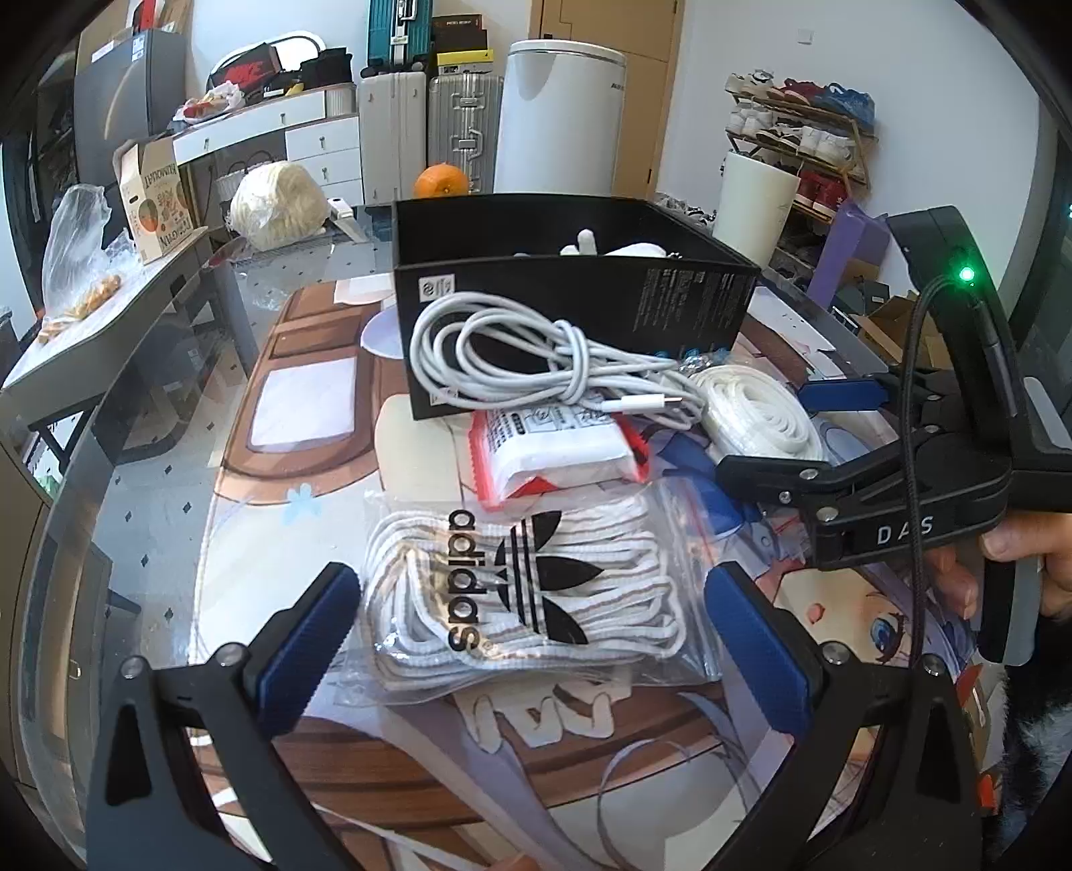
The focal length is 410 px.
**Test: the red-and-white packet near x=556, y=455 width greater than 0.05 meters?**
no

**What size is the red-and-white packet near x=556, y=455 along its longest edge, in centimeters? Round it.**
7 centimeters

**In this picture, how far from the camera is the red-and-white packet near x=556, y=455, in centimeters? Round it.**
14 centimeters

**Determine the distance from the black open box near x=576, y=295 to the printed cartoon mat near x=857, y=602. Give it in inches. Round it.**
7 inches

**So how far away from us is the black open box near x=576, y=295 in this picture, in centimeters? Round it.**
16 centimeters

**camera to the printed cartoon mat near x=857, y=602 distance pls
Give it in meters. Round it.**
0.13 meters

